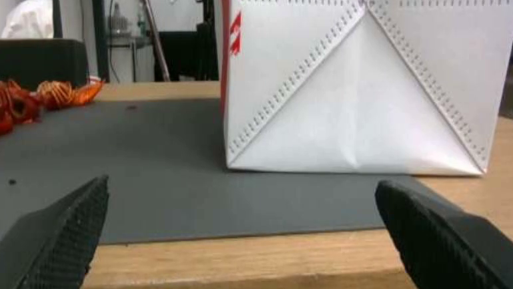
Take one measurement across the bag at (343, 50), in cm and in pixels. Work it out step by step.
True size ≈ 19.0 cm
Endpoints: (227, 48), (509, 54)
Apparent size = √((509 - 227)² + (54 - 48)²) = 282 px
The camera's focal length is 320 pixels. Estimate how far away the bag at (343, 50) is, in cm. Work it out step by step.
Distance from the camera = focal length · true size / apparent size = 320 · 19.0 / 282 = 21.6 cm
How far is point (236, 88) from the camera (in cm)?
24.0
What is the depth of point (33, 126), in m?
0.397
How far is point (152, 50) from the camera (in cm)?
252.7
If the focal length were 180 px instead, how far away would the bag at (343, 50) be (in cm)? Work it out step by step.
Distance from the camera = focal length · true size / apparent size = 180 · 19.0 / 282 = 12.1 cm
